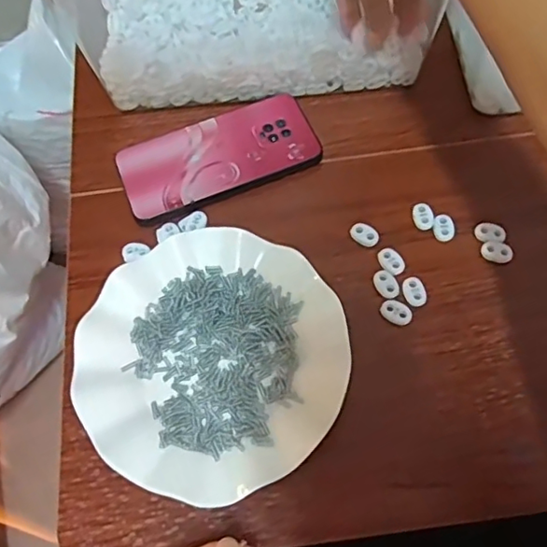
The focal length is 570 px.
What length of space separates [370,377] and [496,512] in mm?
116

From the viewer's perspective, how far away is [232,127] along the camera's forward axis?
0.488 meters

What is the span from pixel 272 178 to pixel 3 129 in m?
0.478

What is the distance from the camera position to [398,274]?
0.428 m

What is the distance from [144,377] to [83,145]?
22.7 centimetres

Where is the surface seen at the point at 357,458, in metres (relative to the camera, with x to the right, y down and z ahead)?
(0.057, 0.126, 0.387)

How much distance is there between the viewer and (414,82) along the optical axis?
51.0cm

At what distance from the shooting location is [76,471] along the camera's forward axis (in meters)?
0.390

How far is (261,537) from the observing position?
0.362 m

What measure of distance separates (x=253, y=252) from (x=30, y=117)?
19.23 inches

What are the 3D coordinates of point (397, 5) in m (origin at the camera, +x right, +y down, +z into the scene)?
(0.100, -0.218, 0.463)

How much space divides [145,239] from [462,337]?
9.94 inches

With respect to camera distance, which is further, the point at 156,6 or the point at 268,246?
the point at 156,6

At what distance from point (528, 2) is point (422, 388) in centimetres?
24.7

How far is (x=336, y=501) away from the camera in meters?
0.377

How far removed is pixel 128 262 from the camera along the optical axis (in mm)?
439

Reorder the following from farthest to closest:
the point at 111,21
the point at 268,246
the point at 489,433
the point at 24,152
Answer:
the point at 24,152 → the point at 111,21 → the point at 268,246 → the point at 489,433

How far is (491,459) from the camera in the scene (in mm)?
376

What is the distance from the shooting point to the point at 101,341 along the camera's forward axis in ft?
1.327

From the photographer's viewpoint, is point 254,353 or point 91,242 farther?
point 91,242

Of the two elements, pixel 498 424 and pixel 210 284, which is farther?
pixel 210 284

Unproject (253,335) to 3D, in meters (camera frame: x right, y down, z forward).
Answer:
(-0.014, 0.045, 0.410)

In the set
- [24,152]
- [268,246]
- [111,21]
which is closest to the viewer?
[268,246]
